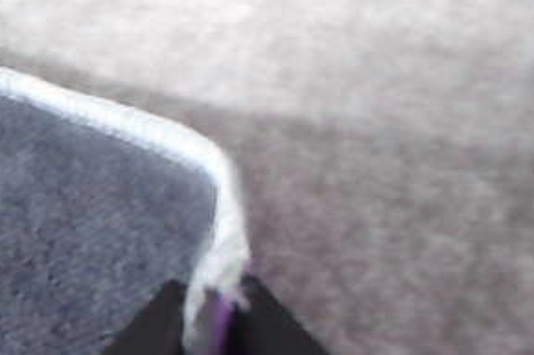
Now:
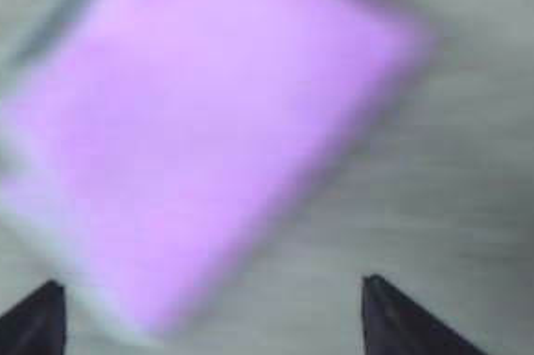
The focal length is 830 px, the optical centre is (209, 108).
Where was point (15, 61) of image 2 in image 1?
out of view
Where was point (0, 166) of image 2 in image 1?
out of view
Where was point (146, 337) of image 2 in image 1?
out of view
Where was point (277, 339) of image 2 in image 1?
out of view
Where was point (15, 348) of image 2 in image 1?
on the gripper
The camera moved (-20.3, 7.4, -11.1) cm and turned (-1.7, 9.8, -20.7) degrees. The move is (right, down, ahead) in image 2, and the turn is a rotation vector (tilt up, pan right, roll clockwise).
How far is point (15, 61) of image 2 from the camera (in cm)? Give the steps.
Match in image 1: out of view, so can't triangulate
Estimated depth: about 34.1 cm
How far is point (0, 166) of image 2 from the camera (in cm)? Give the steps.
Match in image 1: out of view, so can't triangulate
Estimated depth: about 32.2 cm
